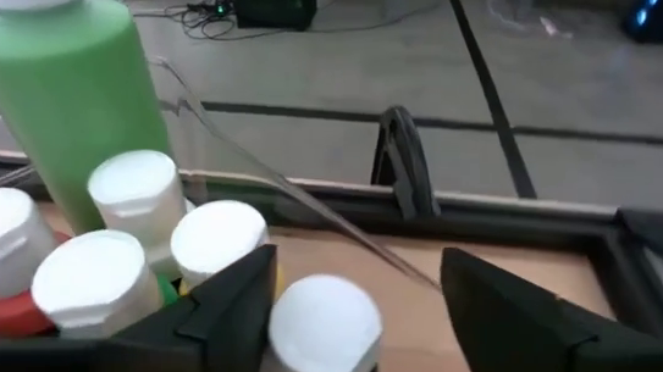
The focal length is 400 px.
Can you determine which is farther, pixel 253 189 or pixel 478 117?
pixel 478 117

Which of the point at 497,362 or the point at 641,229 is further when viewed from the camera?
the point at 641,229

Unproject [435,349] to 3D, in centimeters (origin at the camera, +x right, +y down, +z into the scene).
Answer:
(5.1, 8.1, 19.4)

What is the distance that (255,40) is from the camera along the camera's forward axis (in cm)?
245.6

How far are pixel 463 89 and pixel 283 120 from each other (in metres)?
0.963

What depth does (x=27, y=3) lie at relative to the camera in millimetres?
108

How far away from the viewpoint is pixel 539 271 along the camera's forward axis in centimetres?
23.4

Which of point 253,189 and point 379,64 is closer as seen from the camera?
point 253,189

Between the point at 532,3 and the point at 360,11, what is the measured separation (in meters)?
1.293

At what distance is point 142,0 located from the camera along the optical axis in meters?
2.884

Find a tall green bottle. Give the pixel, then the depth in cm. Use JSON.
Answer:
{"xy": [67, 83], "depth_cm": 11.5}

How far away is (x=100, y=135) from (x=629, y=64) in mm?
2974

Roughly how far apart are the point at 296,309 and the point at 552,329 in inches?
2.17

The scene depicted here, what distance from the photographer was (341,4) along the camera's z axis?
2928 mm

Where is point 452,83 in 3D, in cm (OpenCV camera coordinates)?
(64.6, -54.8, 214.7)

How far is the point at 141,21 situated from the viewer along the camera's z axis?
2.617m

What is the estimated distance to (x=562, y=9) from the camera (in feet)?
9.671

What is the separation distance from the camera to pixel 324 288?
10.0 centimetres
